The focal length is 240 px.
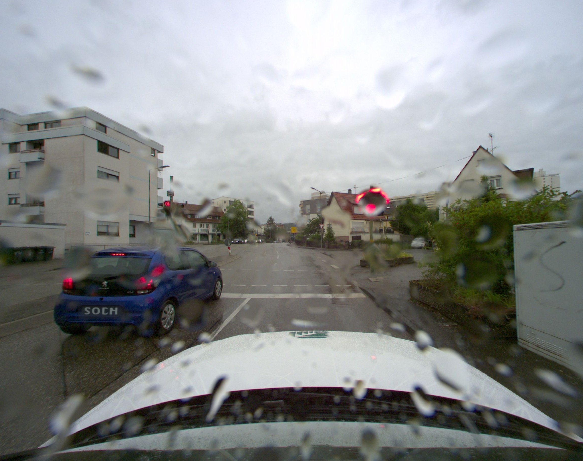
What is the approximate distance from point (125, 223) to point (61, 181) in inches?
264

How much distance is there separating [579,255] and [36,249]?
23.4 meters

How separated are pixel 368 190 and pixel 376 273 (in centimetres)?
335

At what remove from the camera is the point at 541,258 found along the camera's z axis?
2.59 metres

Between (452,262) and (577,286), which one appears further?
(452,262)

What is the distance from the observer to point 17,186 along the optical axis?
28.2 m

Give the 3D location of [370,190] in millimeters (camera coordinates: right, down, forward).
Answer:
(3284, -1625, 9896)

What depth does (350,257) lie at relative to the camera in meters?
18.1

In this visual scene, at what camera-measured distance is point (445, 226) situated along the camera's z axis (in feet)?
14.0

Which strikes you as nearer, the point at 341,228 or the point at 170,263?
the point at 170,263

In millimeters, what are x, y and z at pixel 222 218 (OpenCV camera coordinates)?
(-21530, -3616, 78573)

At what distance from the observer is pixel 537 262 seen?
103 inches

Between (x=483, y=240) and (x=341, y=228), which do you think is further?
(x=341, y=228)

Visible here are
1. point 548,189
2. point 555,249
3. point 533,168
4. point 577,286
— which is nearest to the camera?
point 577,286

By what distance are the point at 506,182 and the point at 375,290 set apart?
2672cm

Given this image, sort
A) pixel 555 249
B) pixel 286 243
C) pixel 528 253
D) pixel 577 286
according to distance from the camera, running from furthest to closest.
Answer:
pixel 286 243 > pixel 528 253 > pixel 555 249 > pixel 577 286

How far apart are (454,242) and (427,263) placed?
1.40m

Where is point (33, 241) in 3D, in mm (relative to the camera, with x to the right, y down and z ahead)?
(-16281, 709, 16462)

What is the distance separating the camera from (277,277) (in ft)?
31.7

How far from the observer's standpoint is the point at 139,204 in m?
34.4

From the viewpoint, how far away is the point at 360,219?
3785cm

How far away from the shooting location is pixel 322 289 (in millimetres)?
7208

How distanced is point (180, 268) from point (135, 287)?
838mm
